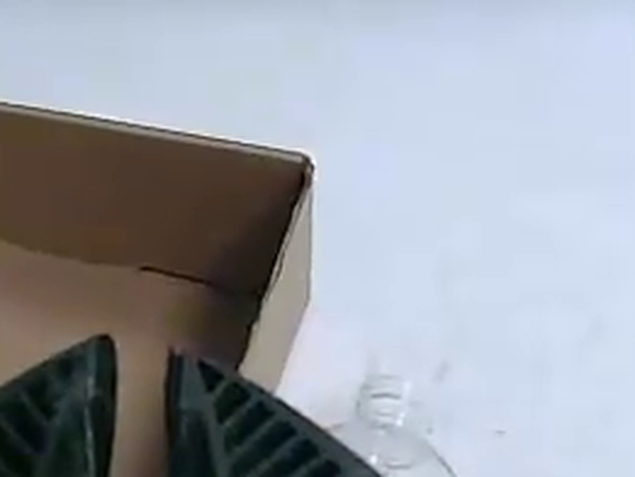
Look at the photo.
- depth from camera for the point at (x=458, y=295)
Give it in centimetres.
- Roughly 34.7 cm.
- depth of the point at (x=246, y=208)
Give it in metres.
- Roughly 0.300 m.
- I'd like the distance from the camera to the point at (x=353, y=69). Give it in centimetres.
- Roughly 43.8 cm.
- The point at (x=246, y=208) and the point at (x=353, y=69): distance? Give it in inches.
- Roughly 6.0 in.
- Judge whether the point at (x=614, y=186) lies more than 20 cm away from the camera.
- Yes.
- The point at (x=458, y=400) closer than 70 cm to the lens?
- Yes.
